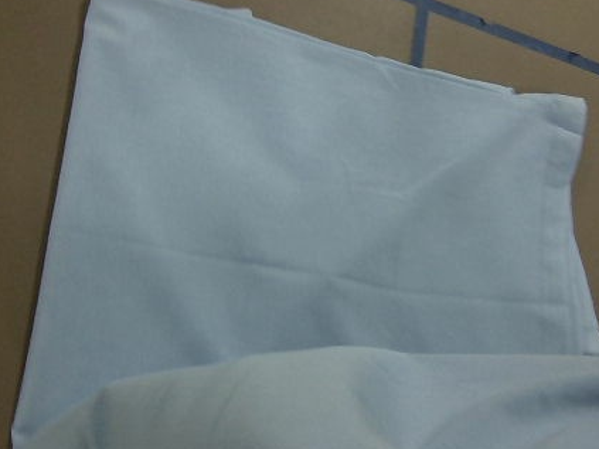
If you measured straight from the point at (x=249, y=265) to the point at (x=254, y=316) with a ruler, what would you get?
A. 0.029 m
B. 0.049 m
A
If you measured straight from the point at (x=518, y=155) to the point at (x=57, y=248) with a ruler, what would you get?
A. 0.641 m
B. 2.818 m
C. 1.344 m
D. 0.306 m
D
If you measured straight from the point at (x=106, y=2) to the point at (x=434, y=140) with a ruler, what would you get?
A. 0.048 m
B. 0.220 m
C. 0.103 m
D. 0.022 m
B
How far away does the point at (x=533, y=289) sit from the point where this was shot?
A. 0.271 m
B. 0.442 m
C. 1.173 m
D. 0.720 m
B
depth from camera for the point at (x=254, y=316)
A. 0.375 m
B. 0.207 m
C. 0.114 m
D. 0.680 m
A
